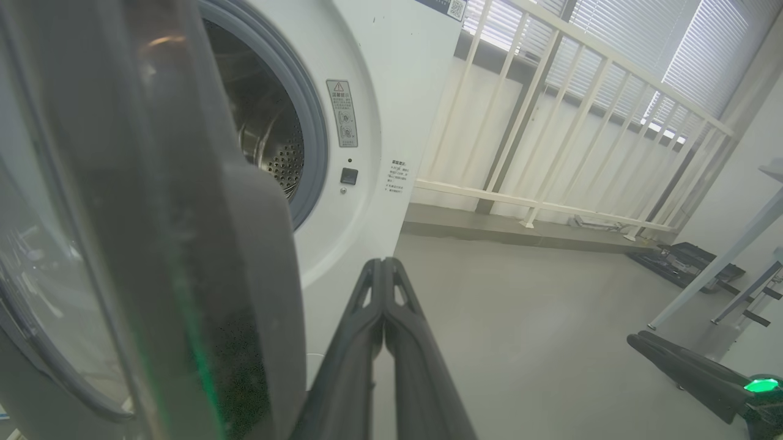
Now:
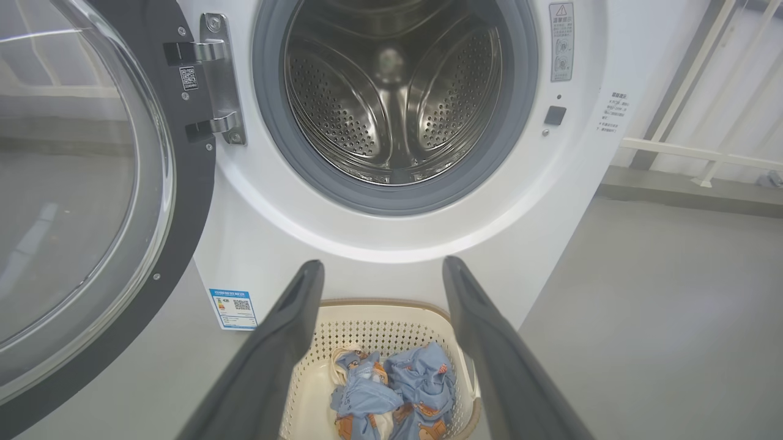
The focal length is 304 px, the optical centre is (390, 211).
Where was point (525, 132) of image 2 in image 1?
[324, 189]
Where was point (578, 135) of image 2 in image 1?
[371, 194]
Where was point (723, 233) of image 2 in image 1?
[542, 266]
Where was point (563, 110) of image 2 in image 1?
[355, 172]
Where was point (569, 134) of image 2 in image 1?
[365, 192]
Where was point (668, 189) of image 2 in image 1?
[502, 230]
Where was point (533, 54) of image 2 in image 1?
[319, 122]
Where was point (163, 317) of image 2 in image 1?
out of view
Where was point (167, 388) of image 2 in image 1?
out of view
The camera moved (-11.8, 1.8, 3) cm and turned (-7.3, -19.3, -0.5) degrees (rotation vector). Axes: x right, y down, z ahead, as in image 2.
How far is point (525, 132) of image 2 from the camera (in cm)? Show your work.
Same point in image 1: (324, 189)
Lens distortion: small
With the camera's turn undone = (324, 189) rotated by (7.3, 19.3, 0.5) degrees = (428, 150)
Parallax in x = 428 - 525 = -97 px
Pixels from centre = 428 - 390 = 38 px
Depth = (focal length × move right - pixels from centre × move ahead) / parallax = (304 × (-11.8) - 38 × 3) / (-97) = (-3587.2 - 114) / (-97) = -3701.2 / (-97) = 38.2 cm
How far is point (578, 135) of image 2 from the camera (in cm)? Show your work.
Same point in image 1: (371, 194)
Lens distortion: small
With the camera's turn undone = (371, 194) rotated by (7.3, 19.3, 0.5) degrees = (477, 153)
Parallax in x = 477 - 578 = -101 px
Pixels from centre = 477 - 390 = 87 px
Depth = (focal length × move right - pixels from centre × move ahead) / parallax = (304 × (-11.8) - 87 × 3) / (-101) = (-3587.2 - 261) / (-101) = -3848.2 / (-101) = 38.1 cm
